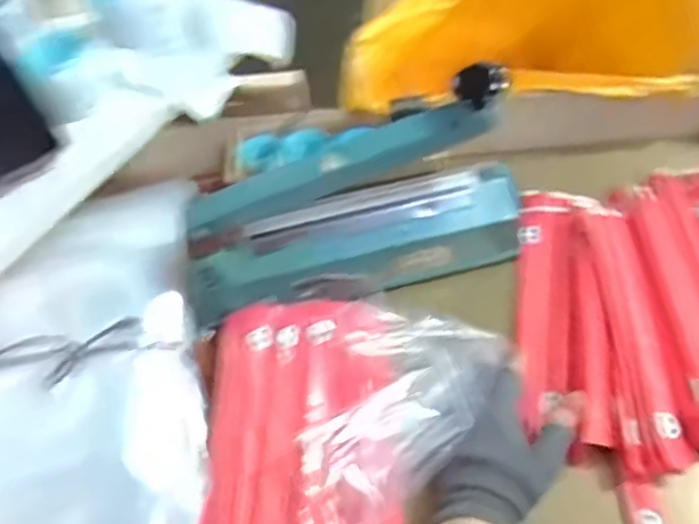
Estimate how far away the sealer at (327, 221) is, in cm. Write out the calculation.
Opposite edges: (187, 250), (508, 169)
Physical size: about 29.0 cm
Size in the image = sqrt((508 - 187)^2 + (250 - 169)^2) = 331 px
Focal length: about 650 px
Distance = focal length * physical size / size in the image = 650 * 29.0 / 331 = 56.9 cm
